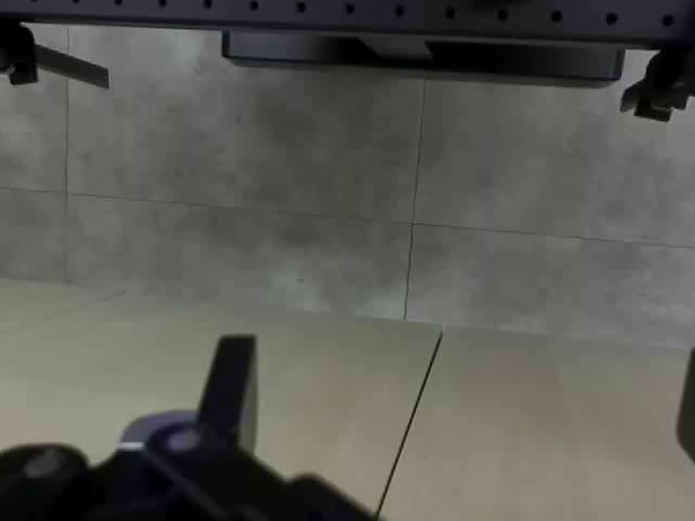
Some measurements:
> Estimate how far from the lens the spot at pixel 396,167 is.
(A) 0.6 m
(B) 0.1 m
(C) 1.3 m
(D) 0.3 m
(C)
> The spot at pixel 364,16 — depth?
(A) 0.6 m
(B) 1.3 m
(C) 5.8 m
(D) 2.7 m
(A)
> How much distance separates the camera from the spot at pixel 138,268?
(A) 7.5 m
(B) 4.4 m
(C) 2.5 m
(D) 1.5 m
(D)
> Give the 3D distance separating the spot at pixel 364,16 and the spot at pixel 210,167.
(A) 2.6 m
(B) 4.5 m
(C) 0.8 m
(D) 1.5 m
(C)
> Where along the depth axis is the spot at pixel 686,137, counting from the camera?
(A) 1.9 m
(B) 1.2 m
(B)
